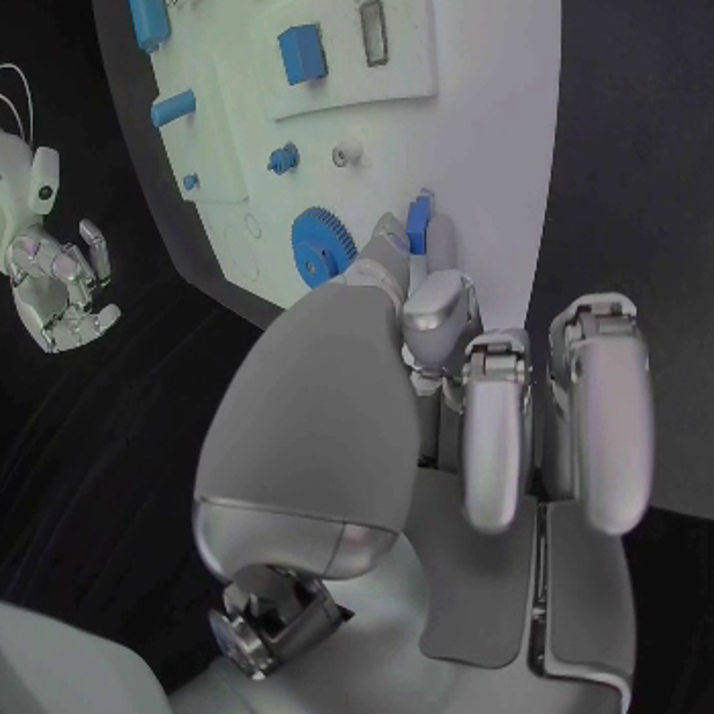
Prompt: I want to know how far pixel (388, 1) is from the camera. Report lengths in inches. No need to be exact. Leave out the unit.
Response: 3

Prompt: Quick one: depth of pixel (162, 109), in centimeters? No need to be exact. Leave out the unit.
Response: 15

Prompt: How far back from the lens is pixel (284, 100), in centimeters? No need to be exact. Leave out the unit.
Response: 14

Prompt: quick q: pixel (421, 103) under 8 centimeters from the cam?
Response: no

